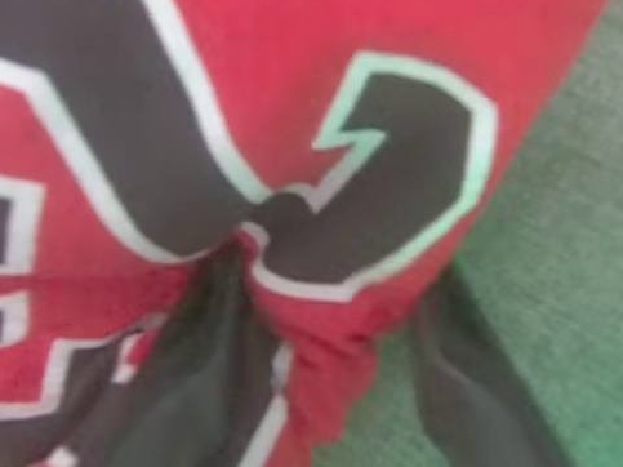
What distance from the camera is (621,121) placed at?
0.08 m

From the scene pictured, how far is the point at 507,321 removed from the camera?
0.283 feet

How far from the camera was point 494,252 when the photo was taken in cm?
8.5

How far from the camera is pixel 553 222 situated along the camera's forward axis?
8.3 cm

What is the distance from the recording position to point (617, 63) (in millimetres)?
78
